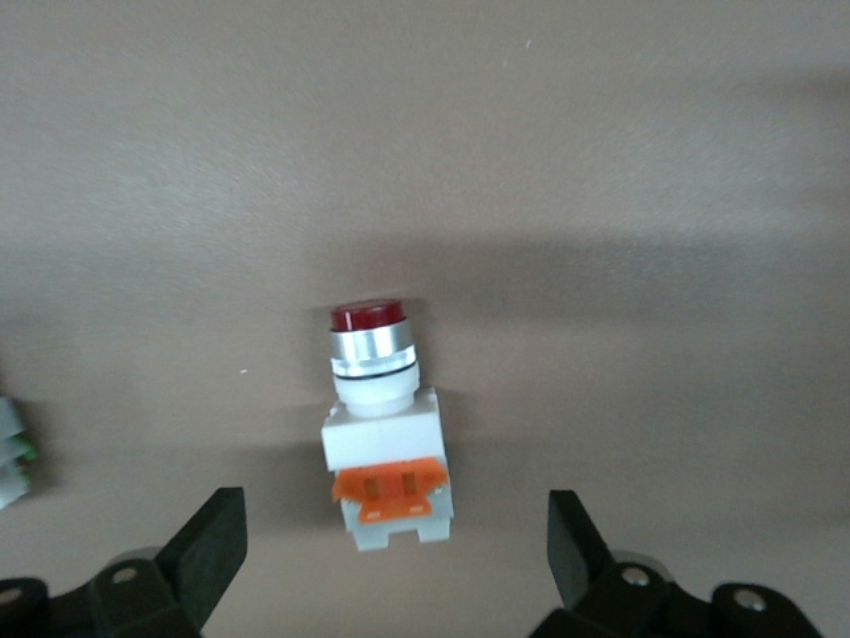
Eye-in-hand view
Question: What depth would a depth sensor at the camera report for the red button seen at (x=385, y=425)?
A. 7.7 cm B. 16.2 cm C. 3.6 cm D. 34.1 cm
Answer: B

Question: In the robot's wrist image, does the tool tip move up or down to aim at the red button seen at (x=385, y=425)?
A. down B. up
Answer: B

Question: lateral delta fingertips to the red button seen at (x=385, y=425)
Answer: Left by 0.3 cm

